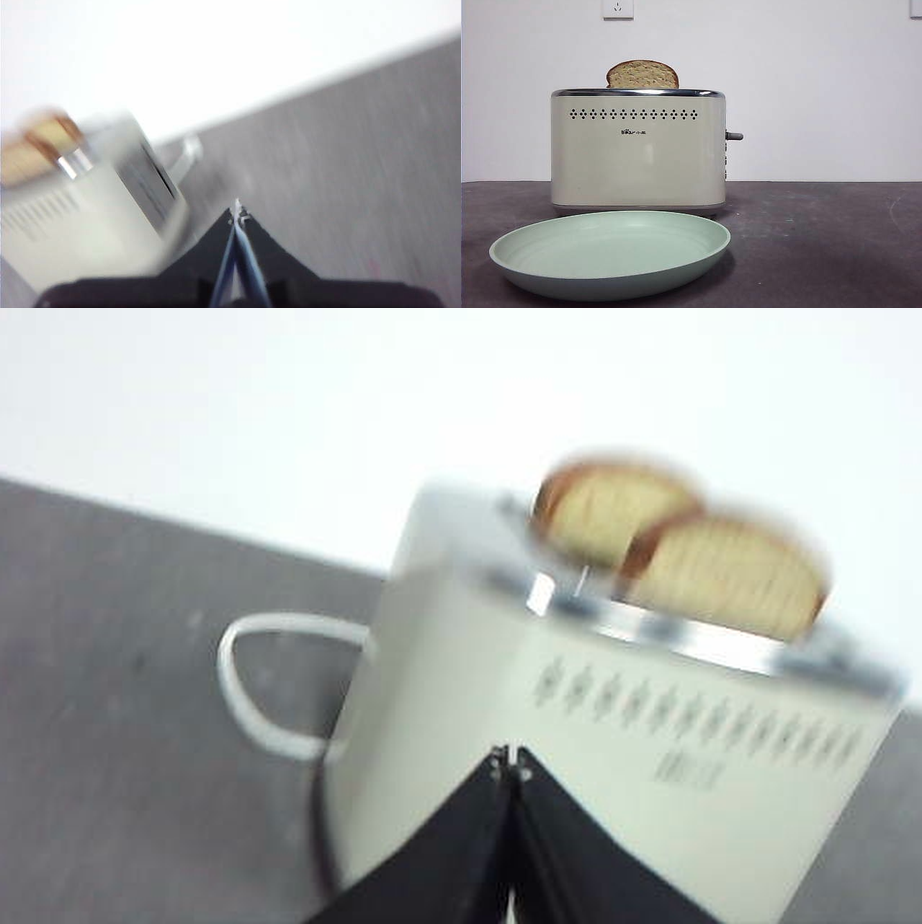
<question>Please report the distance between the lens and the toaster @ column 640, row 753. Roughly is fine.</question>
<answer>around 35 cm</answer>
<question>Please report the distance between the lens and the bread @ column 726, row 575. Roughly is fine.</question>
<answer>around 37 cm</answer>
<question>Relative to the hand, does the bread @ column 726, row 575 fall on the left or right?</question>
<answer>right</answer>
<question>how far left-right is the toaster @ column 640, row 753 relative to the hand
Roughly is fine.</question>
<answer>right 6 cm</answer>
